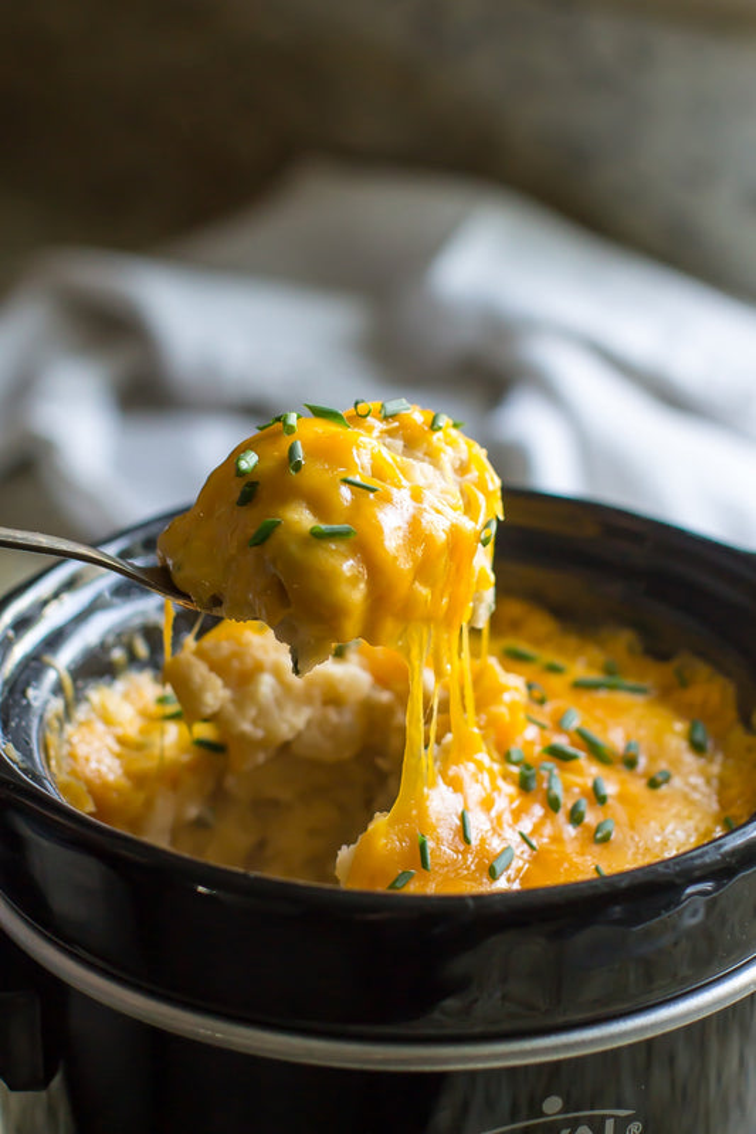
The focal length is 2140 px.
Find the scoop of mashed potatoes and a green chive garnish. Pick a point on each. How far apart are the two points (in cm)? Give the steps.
Scoop of mashed potatoes: pixel (343, 530), depth ~ 46.8 cm
Green chive garnish: pixel (610, 684), depth ~ 58.7 cm
Offset in the image plane ~ 8.2 cm
Depth offset = 58.7 - 46.8 = 11.9 cm
Total distance = sqrt(offset in the image plane**2 + depth offset**2) = sqrt(8.2**2 + 11.9**2) = 14.5 cm
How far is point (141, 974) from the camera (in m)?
0.458
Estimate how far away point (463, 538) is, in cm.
48.5
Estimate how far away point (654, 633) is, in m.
0.601
